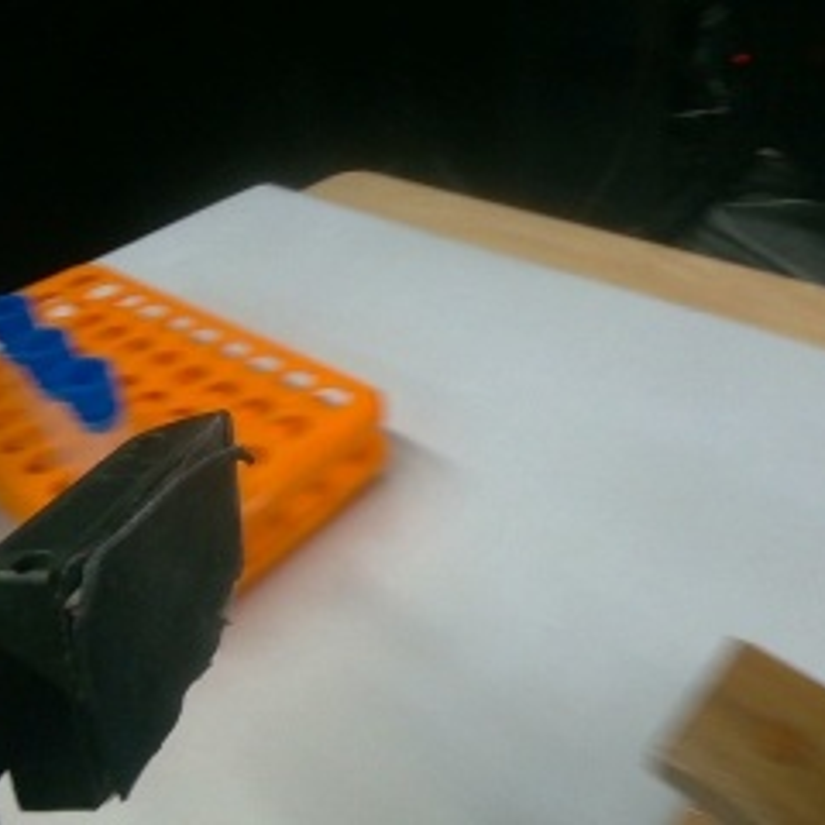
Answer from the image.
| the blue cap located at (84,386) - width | 2.0cm |
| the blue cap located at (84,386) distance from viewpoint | 21.4cm |
